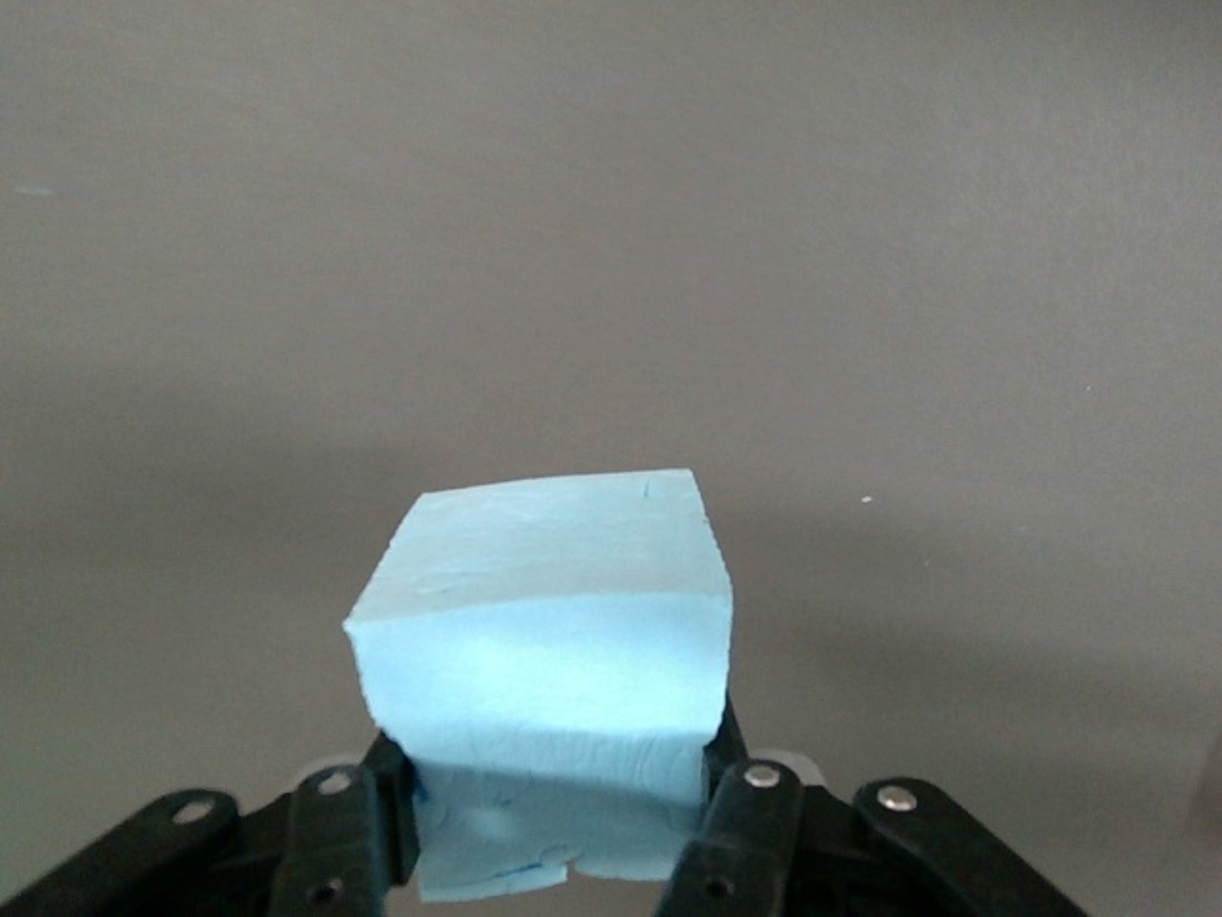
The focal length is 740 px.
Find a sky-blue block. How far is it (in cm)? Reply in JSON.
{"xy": [537, 625], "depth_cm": 11.0}
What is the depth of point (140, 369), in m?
0.365
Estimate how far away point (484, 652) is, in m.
0.112
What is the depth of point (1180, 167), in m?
0.350
